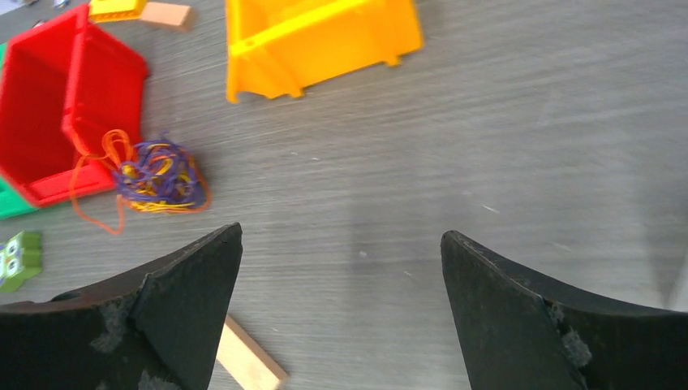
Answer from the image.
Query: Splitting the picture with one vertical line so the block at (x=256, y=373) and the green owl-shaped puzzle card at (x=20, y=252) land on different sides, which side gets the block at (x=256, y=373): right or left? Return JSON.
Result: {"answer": "right"}
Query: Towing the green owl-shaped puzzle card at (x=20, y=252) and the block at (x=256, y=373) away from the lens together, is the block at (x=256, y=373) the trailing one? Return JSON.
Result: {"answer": "yes"}
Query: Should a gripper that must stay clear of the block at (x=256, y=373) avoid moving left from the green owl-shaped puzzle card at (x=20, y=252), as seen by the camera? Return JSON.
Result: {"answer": "no"}
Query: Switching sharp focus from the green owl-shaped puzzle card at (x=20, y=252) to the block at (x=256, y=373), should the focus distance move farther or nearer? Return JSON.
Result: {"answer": "nearer"}
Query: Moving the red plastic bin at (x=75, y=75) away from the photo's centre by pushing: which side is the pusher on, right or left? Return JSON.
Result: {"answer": "right"}
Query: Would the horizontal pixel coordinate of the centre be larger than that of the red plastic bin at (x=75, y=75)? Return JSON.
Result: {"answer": "yes"}
